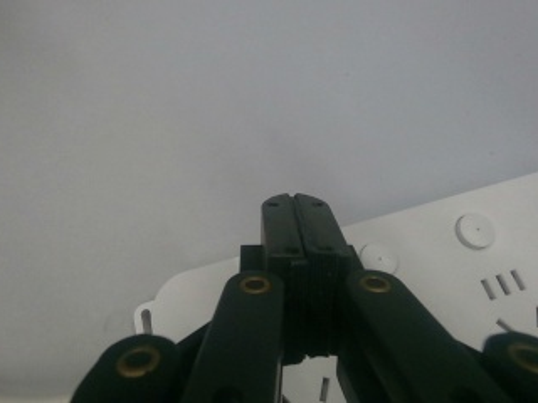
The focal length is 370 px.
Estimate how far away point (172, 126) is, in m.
0.199
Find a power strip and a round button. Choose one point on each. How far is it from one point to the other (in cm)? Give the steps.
Power strip: at (496, 252), depth ≈ 14.2 cm
Round button: at (473, 227), depth ≈ 14.5 cm
Difference in the image plane ≈ 1.3 cm
Depth difference = 14.5 − 14.2 = 0.3 cm
Distance = √(difference in the image plane² + depth difference²) = √(1.3² + 0.3²) = 1.3 cm
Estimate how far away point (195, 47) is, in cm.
22.3
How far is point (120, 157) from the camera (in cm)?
19.1
